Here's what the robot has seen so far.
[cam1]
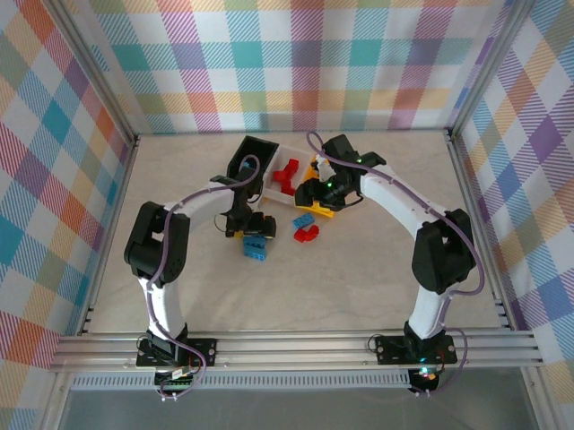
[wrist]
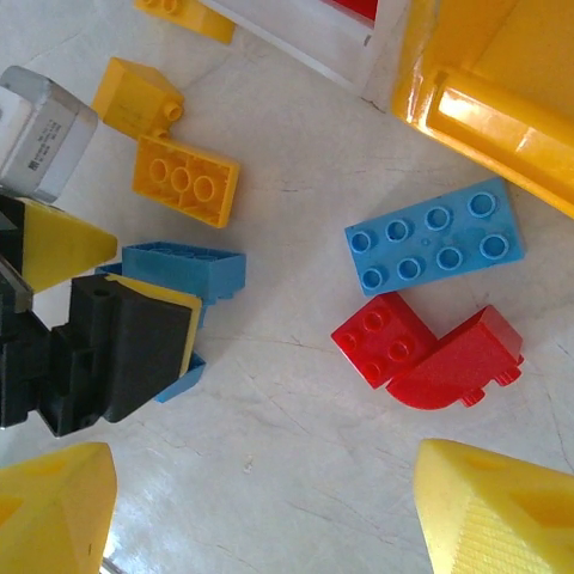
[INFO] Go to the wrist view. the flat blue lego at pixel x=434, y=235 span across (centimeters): 3
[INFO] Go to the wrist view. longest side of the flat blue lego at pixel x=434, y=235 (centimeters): 6
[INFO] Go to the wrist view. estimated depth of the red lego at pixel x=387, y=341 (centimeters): 20
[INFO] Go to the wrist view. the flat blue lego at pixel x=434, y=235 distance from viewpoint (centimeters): 19
